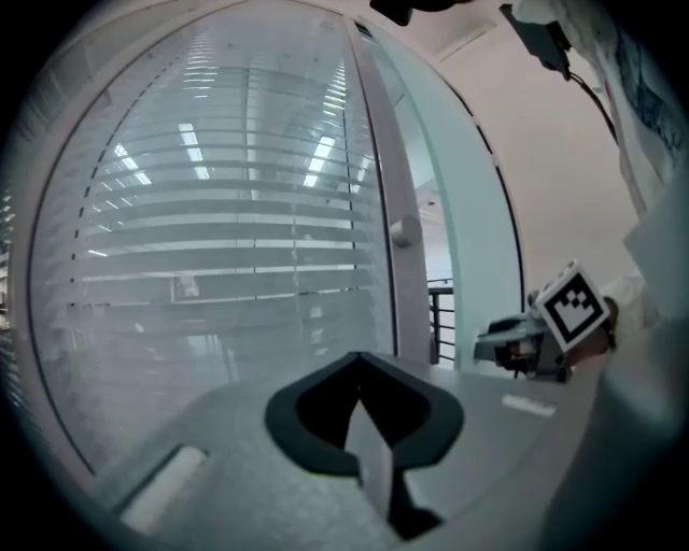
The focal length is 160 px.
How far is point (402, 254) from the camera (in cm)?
16.1
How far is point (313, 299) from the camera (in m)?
0.130
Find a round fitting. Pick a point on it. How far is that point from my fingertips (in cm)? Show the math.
Where the fingertips would meet: pixel (360, 346), depth ≈ 11.0 cm
Round fitting: pixel (403, 232), depth ≈ 15.0 cm
Ahead = object depth − fingertip depth = 15.0 − 11.0 = 4.0 cm
Right of the fingertips ≈ 4.4 cm
Down from the fingertips ≈ -9.2 cm
Straight-line distance = √(ahead² + right² + down²) = √(4.0² + 4.4² + (-9.2)²) = 11.0 cm
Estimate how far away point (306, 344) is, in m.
0.124
